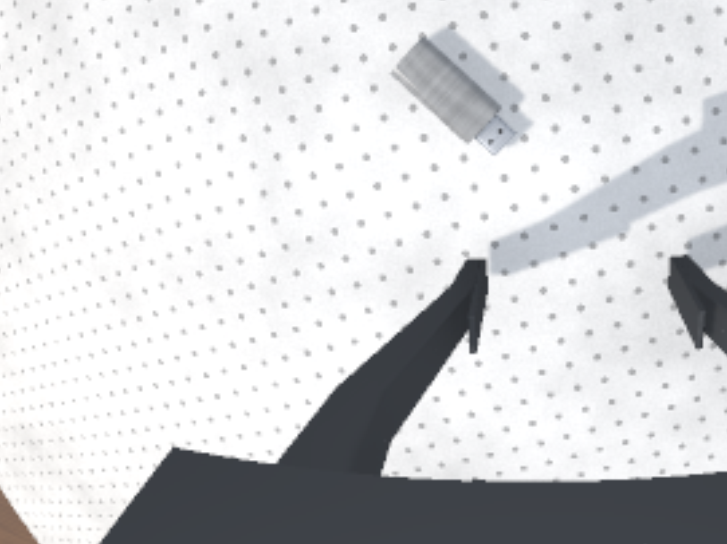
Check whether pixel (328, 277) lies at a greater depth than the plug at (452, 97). yes
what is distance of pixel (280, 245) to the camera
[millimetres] ~180 millimetres
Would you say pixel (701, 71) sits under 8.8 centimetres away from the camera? no
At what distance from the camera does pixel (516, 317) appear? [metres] ~0.168 metres
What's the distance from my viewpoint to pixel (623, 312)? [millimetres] ~159 millimetres
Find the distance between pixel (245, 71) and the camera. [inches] ~6.5 inches
